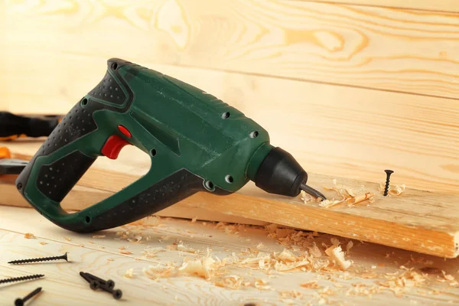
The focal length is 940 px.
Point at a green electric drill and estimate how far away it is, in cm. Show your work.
Location: (170, 143)
Opposite edges: (30, 161), (287, 152)
Apparent span = √((287 − 30)² + (161 − 152)²) = 257 px
Actual span ≈ 24.5 cm
Distance from the camera = focal length × actual span / apparent span = 940 × 24.5 / 257 = 89.6 cm
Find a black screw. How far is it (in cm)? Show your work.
Location: (40, 259)
Opposite edges: (8, 262), (66, 257)
Apparent span = √((66 − 8)² + (262 − 257)²) = 58 px
Actual span ≈ 5.5 cm
Distance from the camera = focal length × actual span / apparent span = 940 × 5.5 / 58 = 89.1 cm
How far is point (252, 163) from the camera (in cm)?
87.0
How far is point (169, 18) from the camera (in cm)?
118.6
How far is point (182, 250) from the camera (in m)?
0.93
